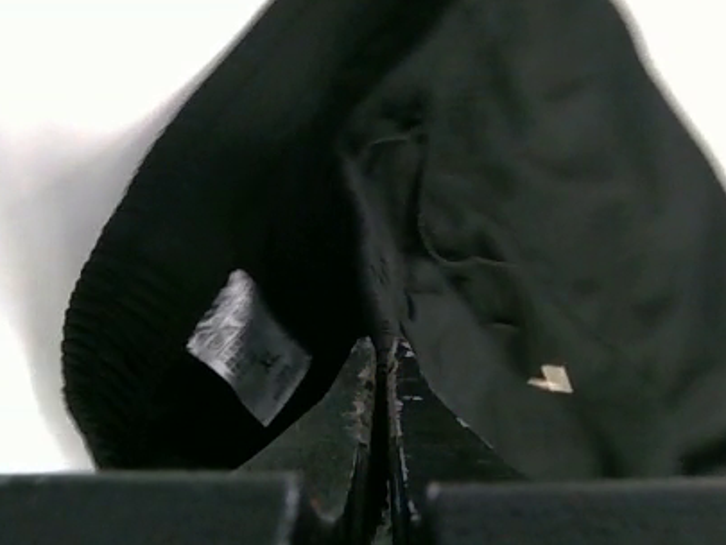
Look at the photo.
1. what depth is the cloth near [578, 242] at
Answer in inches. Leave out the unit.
14.8
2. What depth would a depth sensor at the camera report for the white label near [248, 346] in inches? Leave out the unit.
10.8
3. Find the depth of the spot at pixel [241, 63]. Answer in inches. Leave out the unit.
10.6
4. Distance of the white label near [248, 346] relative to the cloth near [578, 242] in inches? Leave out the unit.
7.7
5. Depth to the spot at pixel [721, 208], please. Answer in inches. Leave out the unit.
17.7
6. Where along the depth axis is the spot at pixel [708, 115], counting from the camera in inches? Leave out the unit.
17.5
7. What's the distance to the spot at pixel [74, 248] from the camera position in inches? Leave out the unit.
9.7
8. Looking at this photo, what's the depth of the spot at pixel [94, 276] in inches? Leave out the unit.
9.7
